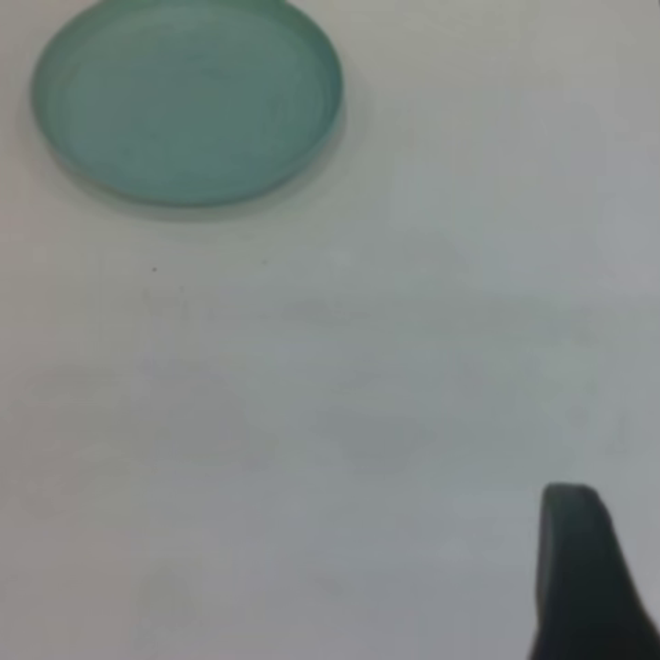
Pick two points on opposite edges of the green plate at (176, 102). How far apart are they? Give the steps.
Physical span ≈ 20.0 cm
Opposite edges: (33, 102), (340, 102)
Apparent span = 340 - 33 = 307 px
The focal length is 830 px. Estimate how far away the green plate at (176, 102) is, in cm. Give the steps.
Depth = focal length × physical span / apparent span = 830 × 20.0 / 307 = 54.1 cm
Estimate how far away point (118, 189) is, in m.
0.529
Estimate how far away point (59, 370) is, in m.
0.471
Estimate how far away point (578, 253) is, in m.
0.537
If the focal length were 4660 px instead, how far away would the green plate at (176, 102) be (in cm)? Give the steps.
Depth = focal length × physical span / apparent span = 4660 × 20.0 / 307 = 303.6 cm
